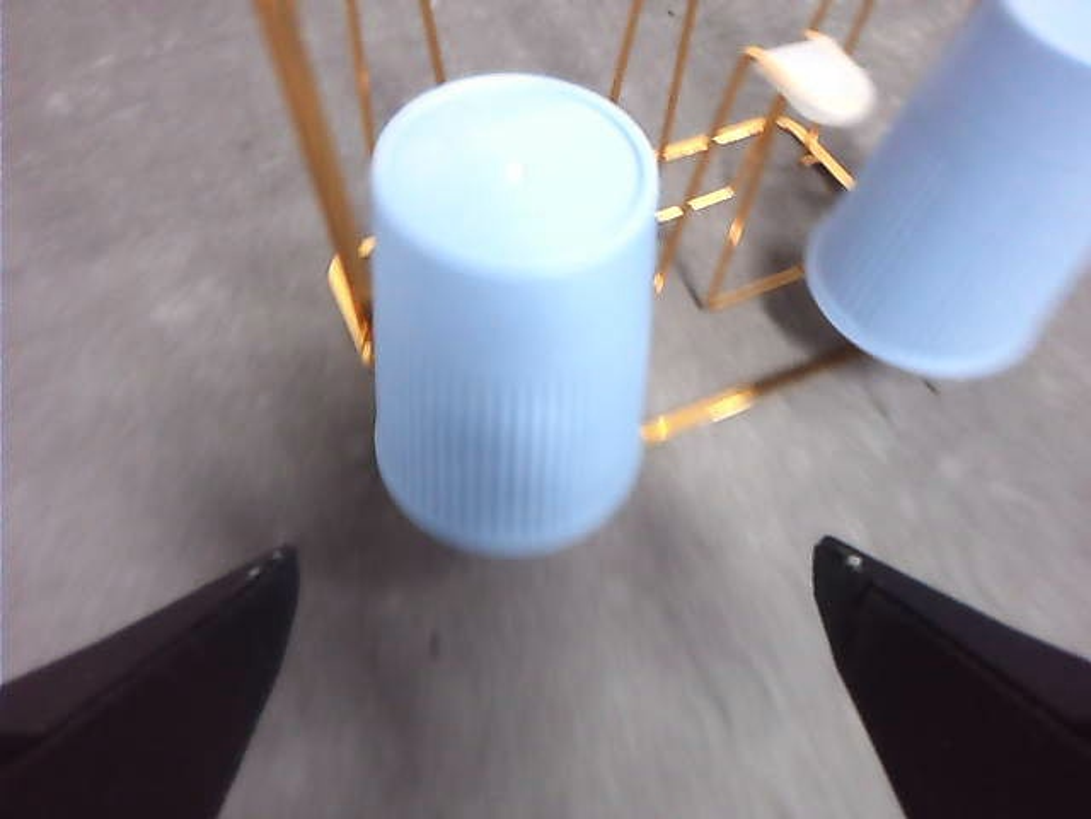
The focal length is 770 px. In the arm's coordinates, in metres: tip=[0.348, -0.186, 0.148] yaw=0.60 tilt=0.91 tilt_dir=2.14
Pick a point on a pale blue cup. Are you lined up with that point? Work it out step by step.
Pale blue cup: at (517, 183)
Where the gripper would land, going straight down: (538, 716)
Offset right in the image ≈ -0.008 m
Offset up in the image ≈ 0.071 m
Image right, in the arm's axes = (cos(yaw), sin(yaw)) = (cos(0.60), sin(0.60)) = (0.825, 0.565)
Image up, in the arm's axes = (-sin(yaw), cos(yaw)) = (-0.565, 0.825)
Move = offset right × image right + offset up × image up = -0.008 × (0.825, 0.565) + 0.071 × (-0.565, 0.825) = (-0.047, 0.054) m
New position = tip + move = (0.348, -0.186) + (-0.047, 0.054) = (0.301, -0.132) m
Distance to move = √((-0.047)² + 0.054²) = 0.072 m
Lined up (within 0.02 m)? 0.072 ≥ 0.02, so no
